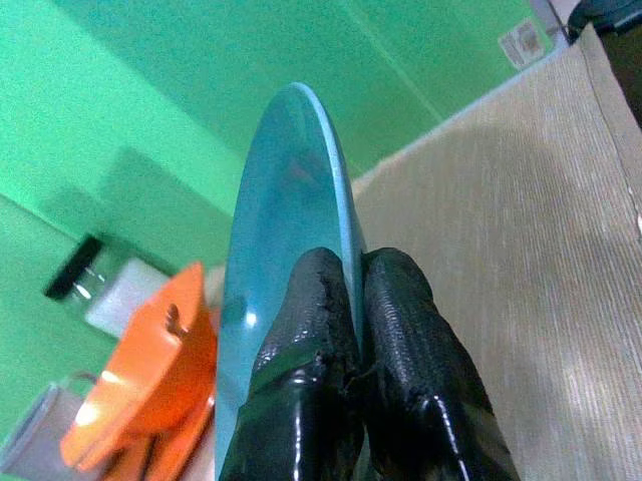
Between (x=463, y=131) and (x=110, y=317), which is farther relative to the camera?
(x=110, y=317)

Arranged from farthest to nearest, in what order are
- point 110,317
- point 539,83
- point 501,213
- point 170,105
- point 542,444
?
point 110,317 → point 170,105 → point 539,83 → point 501,213 → point 542,444

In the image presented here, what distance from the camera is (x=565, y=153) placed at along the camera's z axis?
0.200 m

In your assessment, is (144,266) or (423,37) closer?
(423,37)

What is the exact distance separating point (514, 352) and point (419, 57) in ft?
0.691

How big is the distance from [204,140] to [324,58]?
0.504ft

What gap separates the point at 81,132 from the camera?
16.77 inches

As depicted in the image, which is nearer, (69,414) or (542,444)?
(542,444)

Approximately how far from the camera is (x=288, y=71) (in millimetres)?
315

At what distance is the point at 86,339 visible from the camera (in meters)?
0.577

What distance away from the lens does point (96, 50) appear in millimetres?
345

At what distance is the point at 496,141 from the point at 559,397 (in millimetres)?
159

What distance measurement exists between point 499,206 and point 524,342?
0.260ft

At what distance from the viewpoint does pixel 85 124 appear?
41.5cm

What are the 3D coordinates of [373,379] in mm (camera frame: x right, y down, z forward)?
(8, 23, 65)

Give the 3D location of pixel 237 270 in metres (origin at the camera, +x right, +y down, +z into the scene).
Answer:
(-0.054, 0.022, 0.262)

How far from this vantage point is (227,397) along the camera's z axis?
0.241m

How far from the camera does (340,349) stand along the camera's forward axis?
0.208ft

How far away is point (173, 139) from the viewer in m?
0.402

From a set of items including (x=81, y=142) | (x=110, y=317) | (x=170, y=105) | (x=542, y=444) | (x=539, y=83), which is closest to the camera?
(x=542, y=444)

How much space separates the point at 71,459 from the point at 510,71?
44.6 centimetres

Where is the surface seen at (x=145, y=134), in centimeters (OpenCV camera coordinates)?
(-17.6, -10.1, 40.6)

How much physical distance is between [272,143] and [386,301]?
5.69 inches
